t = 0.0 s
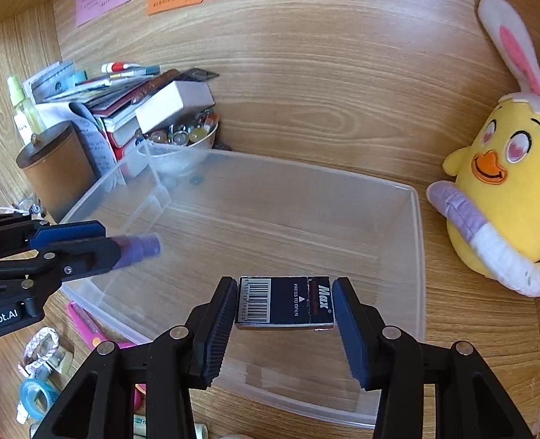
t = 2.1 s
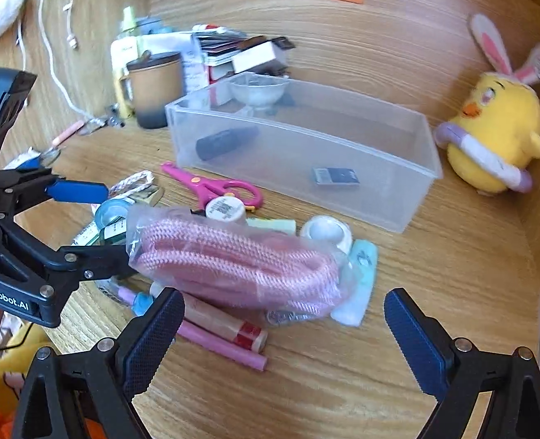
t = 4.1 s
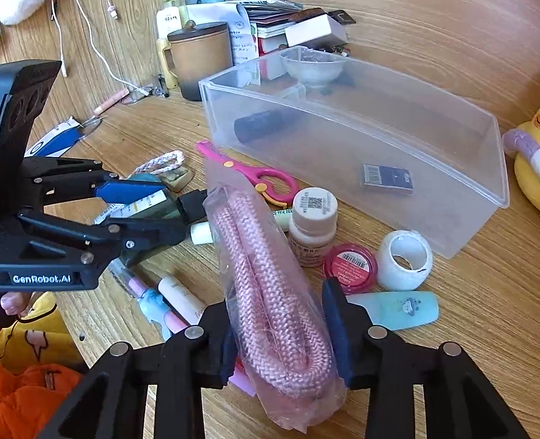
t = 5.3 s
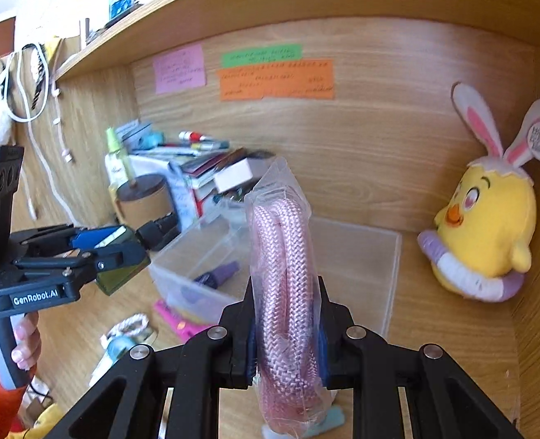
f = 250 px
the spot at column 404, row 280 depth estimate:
12.2 inches
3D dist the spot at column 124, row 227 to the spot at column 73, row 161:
15.4 inches
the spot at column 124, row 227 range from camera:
7.5 inches
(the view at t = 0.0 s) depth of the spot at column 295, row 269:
8.4 inches
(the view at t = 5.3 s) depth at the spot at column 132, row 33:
9.2 inches
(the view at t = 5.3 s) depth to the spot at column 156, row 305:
12.1 inches
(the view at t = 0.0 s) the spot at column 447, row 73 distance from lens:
7.3 inches
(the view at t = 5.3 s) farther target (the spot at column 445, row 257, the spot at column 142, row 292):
the spot at column 142, row 292
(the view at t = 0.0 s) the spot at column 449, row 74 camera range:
7.3 inches
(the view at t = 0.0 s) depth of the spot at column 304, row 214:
8.8 inches
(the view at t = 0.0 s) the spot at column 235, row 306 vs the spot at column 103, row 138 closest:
the spot at column 235, row 306
